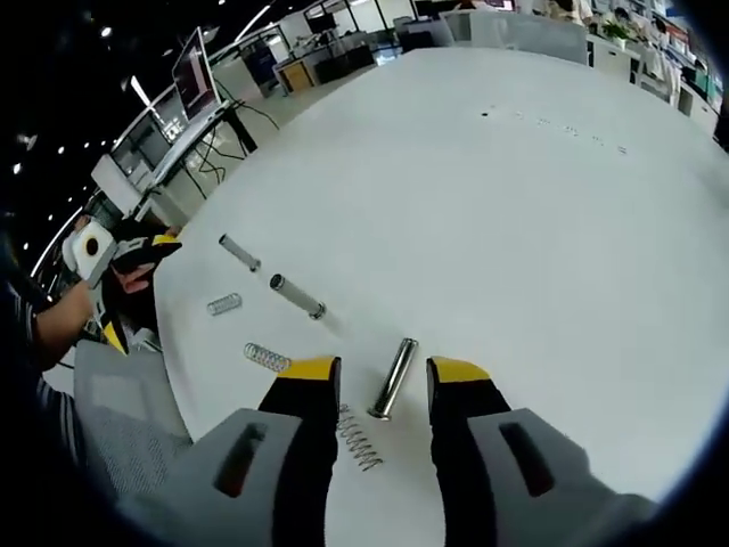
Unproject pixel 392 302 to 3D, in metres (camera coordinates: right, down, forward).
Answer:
(0.013, 0.031, 0.182)

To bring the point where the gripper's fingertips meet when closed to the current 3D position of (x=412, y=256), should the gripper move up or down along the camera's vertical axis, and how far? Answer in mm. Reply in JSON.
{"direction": "up", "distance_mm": 65}

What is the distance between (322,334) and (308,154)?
1.091 feet

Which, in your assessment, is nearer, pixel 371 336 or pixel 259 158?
pixel 371 336

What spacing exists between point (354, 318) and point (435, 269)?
7.4 centimetres

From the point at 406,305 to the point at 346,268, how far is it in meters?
0.067

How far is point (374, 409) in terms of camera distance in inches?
5.20

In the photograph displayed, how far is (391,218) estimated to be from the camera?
23.4cm

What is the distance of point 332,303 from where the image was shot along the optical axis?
198 millimetres

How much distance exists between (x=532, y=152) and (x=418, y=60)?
72.7 cm

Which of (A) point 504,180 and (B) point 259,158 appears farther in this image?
(B) point 259,158

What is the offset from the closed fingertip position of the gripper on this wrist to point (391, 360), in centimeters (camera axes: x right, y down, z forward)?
(0.7, 0.7, 3.1)

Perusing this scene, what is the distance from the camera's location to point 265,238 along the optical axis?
28.3 cm

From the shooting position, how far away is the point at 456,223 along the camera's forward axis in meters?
0.206

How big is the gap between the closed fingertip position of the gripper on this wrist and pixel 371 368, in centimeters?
3.5

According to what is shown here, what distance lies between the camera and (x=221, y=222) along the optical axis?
363mm

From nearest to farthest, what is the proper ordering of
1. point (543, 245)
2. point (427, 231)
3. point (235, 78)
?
point (543, 245) < point (427, 231) < point (235, 78)

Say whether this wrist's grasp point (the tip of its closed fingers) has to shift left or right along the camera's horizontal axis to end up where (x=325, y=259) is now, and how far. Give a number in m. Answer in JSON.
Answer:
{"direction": "left", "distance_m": 0.052}

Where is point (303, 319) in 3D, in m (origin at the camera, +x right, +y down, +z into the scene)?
(-0.062, 0.050, 0.198)

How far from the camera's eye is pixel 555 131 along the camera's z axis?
245 mm

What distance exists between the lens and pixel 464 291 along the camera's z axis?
0.169 metres

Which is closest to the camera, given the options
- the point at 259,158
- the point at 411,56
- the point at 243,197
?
the point at 243,197

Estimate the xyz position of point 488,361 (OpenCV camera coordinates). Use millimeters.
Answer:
(73, 65, 135)

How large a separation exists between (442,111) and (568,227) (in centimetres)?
30.4

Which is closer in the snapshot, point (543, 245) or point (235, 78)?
point (543, 245)

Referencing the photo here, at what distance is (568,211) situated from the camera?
0.564 feet

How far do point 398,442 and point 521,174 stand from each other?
0.888ft
